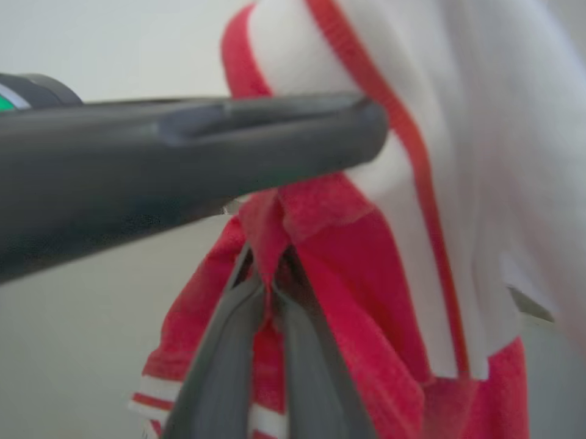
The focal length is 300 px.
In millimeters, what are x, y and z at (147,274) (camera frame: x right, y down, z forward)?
(-461, 175, 901)

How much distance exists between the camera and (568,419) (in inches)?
19.35

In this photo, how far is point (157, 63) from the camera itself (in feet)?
2.71

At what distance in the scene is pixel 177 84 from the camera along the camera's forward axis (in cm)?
86.5

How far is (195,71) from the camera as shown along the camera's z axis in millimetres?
855

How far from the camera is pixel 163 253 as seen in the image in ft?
3.23

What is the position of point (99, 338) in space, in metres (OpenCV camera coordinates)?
(-0.491, 0.307, 0.704)

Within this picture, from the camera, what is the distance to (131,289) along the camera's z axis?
844 millimetres

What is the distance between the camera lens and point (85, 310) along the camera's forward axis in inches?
31.18

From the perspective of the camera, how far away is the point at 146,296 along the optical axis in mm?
816

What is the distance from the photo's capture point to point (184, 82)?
866 mm
